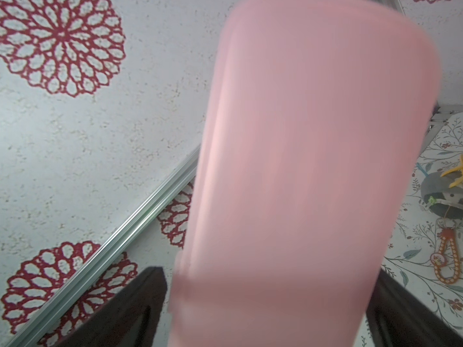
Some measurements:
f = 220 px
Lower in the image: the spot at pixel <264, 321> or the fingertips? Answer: the spot at pixel <264, 321>
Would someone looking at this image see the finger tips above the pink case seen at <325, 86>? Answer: no
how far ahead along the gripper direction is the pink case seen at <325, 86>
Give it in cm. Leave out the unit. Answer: 0.6
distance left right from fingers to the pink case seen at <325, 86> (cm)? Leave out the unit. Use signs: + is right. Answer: 1.8
